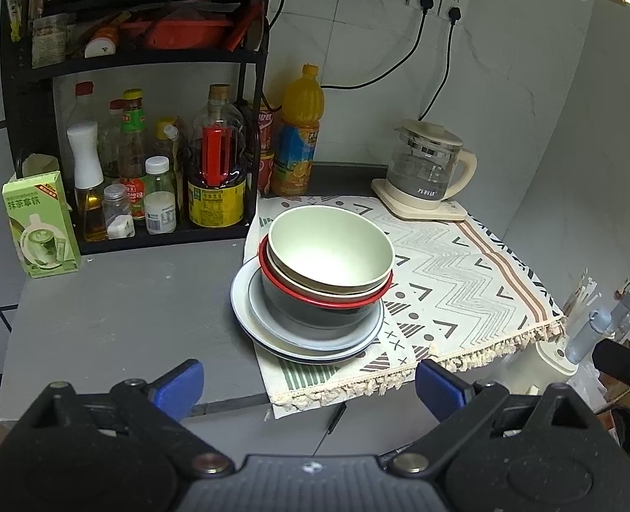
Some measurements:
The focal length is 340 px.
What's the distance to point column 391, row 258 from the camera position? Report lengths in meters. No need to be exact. 0.39 m
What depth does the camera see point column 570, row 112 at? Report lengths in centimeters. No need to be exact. 92 cm
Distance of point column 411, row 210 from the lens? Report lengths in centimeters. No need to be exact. 73 cm
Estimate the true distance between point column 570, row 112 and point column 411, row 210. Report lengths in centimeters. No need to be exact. 88 cm
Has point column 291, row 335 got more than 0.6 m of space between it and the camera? no
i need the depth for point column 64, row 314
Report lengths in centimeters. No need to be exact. 39 cm
